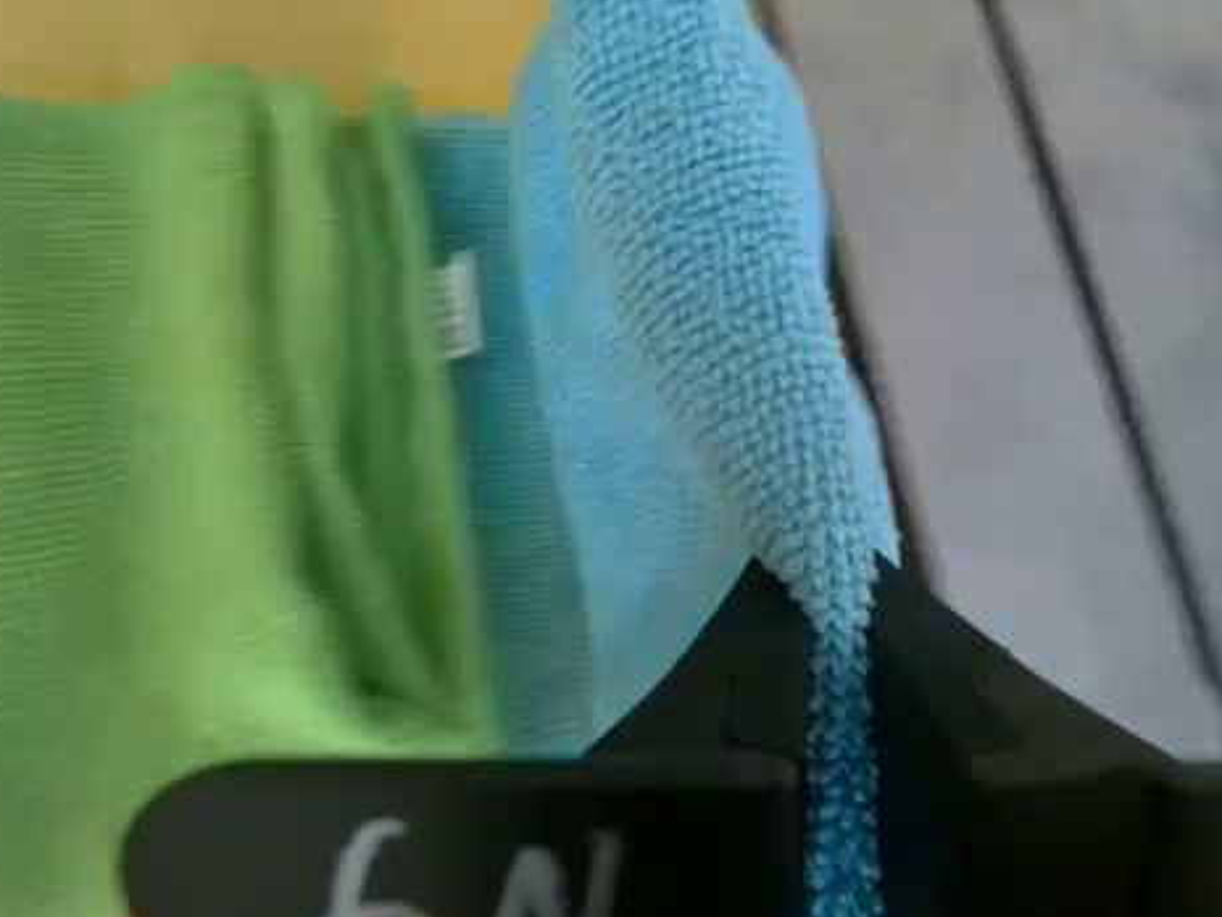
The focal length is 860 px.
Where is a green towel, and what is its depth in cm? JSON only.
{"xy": [177, 599], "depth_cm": 16.8}
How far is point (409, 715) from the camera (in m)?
0.179
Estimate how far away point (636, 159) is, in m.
0.110
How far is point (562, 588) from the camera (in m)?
0.196
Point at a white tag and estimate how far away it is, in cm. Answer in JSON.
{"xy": [459, 272], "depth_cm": 20.7}
